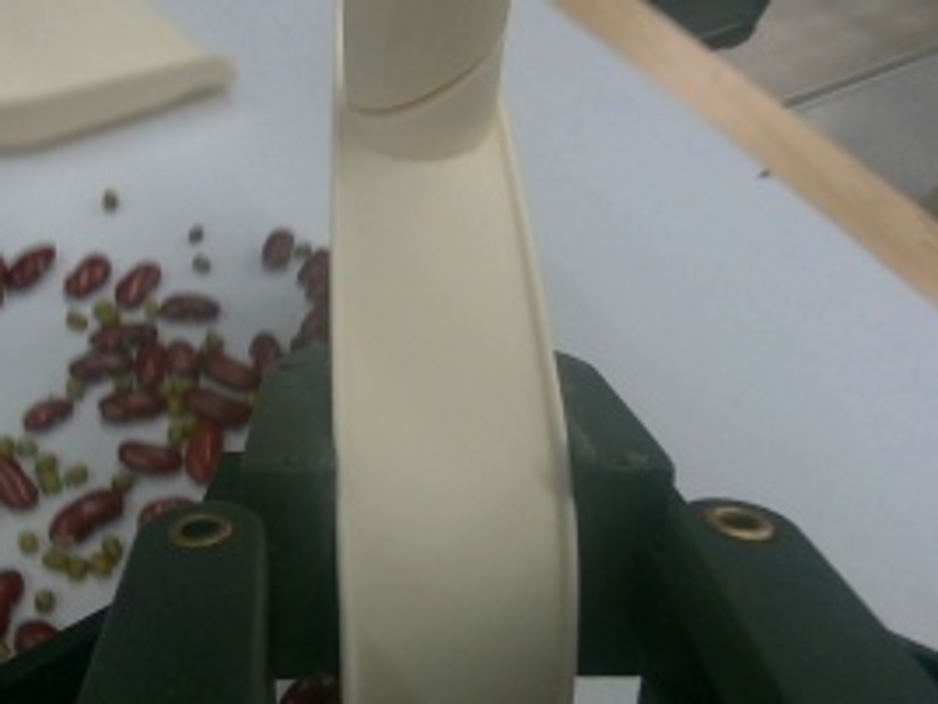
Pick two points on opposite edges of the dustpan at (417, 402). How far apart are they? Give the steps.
True size ≈ 2.4 cm
Edge pixels: (333, 405), (557, 399)
Size in pixels = √((557 - 333)² + (405 - 399)²) = 224 px
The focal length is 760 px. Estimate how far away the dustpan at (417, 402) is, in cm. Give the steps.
Depth = focal length × true size / size in pixels = 760 × 2.4 / 224 = 8.1 cm
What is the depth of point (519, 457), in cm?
7.9
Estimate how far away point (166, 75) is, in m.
0.239
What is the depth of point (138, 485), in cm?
17.5
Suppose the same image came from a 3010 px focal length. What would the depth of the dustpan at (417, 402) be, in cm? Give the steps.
Depth = focal length × true size / size in pixels = 3010 × 2.4 / 224 = 32.2 cm
